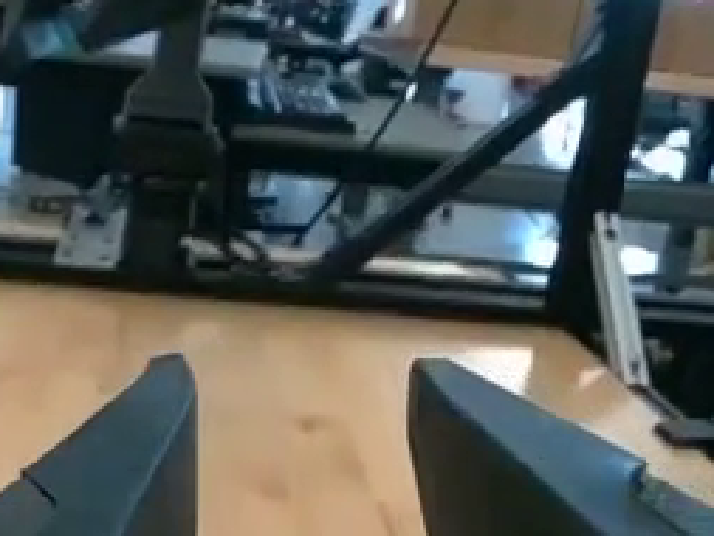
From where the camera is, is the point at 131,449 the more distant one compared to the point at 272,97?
No
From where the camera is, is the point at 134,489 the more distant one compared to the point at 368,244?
No
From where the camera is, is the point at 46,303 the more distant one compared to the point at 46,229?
No
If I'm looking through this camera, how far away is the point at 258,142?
128.6 centimetres
